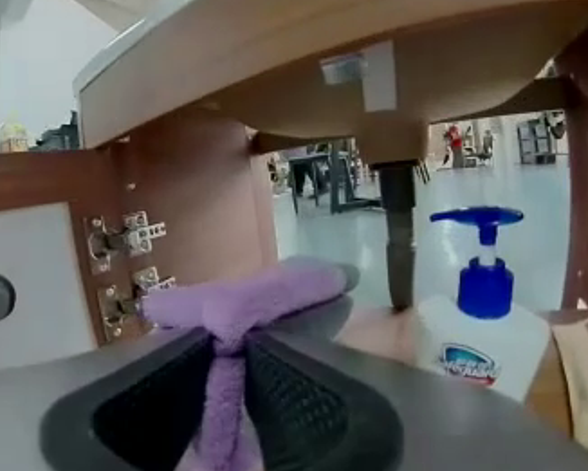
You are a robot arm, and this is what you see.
Tell me how much more distant the spot at [183, 136] is than the dark drain pipe at [394, 228]. Answer: 2.2 in
How far does the camera sit from the spot at [408, 327]? Answer: 13.0 in
Can you tell how far the spot at [345, 49] is from the camera? Answer: 4.5 in
What's the camera depth reading for the spot at [181, 105]? Answer: 6.3 in
Taking depth into account, what's the distance between the dark drain pipe at [394, 228] and the spot at [206, 172]? Answer: 11.2 in
